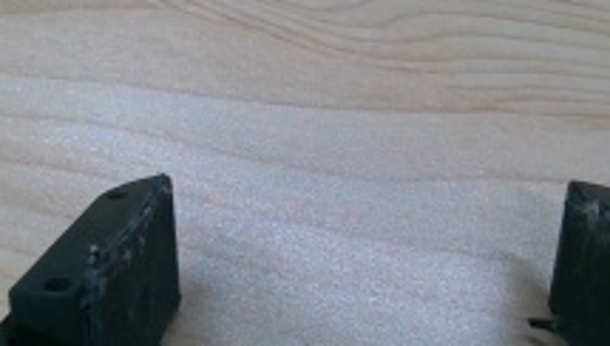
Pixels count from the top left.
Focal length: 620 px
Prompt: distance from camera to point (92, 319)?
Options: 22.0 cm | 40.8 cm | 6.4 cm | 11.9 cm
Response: 6.4 cm

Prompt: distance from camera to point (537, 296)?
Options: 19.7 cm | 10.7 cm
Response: 10.7 cm

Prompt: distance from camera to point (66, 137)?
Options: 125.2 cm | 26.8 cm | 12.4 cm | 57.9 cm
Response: 12.4 cm

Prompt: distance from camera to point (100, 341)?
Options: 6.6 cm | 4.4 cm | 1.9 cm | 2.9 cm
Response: 6.6 cm

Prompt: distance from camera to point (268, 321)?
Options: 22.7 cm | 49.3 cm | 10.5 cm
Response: 10.5 cm

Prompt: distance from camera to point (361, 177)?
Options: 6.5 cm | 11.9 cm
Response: 11.9 cm

